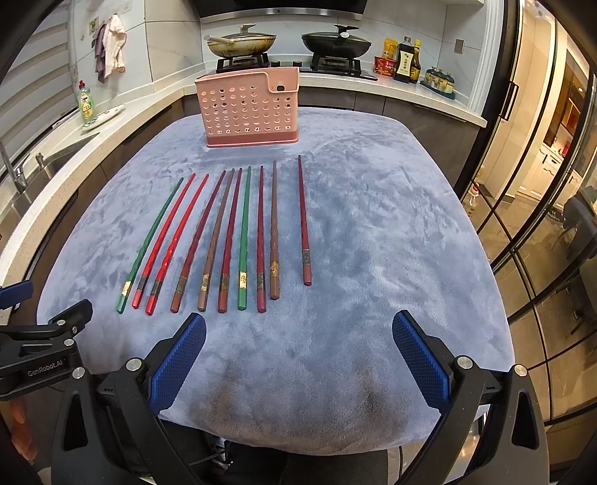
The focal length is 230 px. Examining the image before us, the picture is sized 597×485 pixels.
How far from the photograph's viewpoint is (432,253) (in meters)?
0.24

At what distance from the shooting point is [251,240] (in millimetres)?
255

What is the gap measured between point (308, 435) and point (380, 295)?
0.14 m

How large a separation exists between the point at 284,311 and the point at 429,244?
190 millimetres

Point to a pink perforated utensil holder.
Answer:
[248, 108]

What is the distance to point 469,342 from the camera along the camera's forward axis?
17.7 cm

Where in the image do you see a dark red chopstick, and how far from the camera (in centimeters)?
[304, 224], 26.9 centimeters

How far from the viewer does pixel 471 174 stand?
3.058 feet

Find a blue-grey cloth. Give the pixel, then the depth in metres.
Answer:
[373, 231], 0.262 metres

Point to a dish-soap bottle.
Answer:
[87,101]

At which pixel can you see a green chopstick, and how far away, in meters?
(145, 246), 0.248 meters

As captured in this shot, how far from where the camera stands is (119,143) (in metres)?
0.41

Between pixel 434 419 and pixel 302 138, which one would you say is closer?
pixel 434 419

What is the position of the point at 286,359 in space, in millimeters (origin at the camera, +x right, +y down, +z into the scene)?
(-11, 90, 176)

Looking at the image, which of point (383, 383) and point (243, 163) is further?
point (243, 163)

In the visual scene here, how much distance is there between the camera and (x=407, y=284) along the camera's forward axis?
0.22 metres

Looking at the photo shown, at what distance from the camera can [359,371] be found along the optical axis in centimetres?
16.9

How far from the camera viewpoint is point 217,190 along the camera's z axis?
311 millimetres

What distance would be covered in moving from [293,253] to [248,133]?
277 millimetres

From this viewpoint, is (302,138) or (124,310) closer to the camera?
(124,310)

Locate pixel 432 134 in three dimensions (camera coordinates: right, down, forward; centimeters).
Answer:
(58.1, -50.7, 79.7)

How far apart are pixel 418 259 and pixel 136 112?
0.79m
